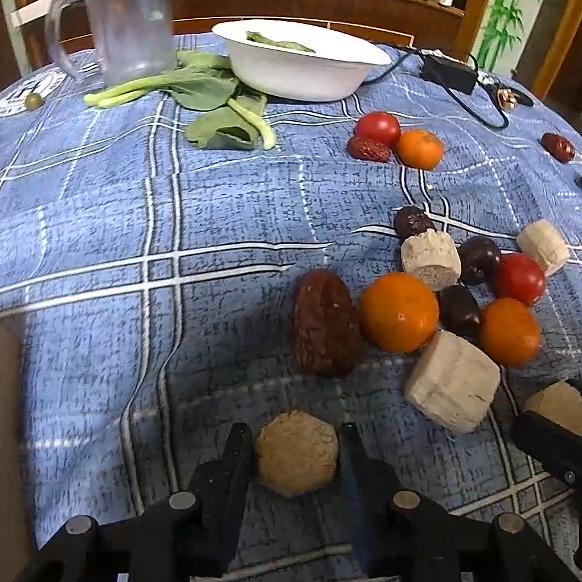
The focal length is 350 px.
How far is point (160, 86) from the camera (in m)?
0.236
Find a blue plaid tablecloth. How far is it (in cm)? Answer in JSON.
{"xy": [96, 232], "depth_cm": 16.5}
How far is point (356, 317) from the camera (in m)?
0.133
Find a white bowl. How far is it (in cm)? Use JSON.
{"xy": [300, 65], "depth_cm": 19.2}
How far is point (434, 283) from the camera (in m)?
0.156
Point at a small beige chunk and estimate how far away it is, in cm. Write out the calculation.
Position in the image: (295, 460)
Edges: (256, 458), (338, 448)
Size in pixels = sqrt((338 - 256)^2 + (458 - 448)^2) = 83 px
Real size: about 2.7 cm
Distance = focal length * real size / size in pixels = 350 * 2.7 / 83 = 11.4 cm
